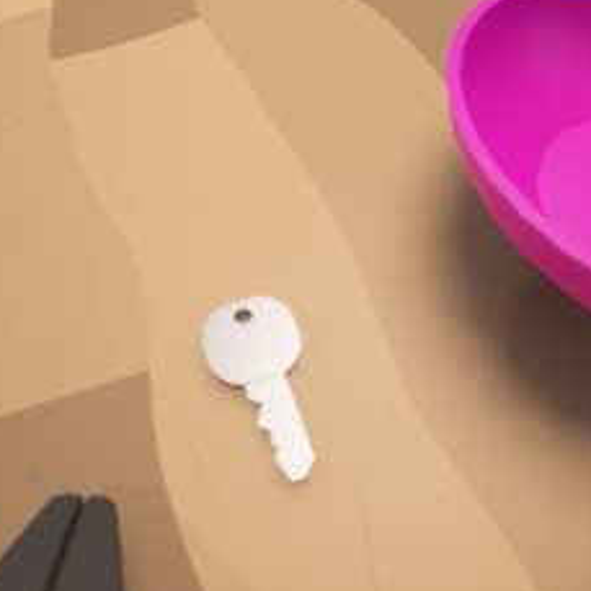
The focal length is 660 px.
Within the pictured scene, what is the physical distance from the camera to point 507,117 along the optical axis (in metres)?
0.156

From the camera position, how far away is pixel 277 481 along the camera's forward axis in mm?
123

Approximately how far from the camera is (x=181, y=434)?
12.9 cm

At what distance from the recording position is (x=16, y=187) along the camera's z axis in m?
0.170

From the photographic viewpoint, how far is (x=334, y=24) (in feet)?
0.662

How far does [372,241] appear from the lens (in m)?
0.153

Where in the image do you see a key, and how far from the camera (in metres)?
(261, 372), 0.132 metres

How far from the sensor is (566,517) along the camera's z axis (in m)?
0.114
